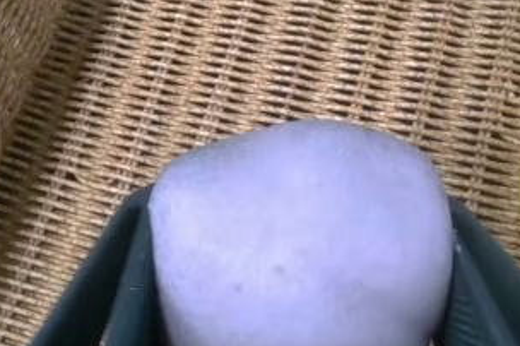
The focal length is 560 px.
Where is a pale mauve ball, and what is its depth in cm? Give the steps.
Position in the image: (300, 214)
Edge pixels: (161, 304), (449, 278)
Size in the image = sqrt((449 - 161)^2 + (304 - 278)^2) = 289 px
Physical size ≈ 4.8 cm
Distance = focal length * physical size / size in the image = 560 * 4.8 / 289 = 9.3 cm
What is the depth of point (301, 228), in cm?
8.9
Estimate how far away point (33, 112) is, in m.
0.253
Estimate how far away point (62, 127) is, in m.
0.252
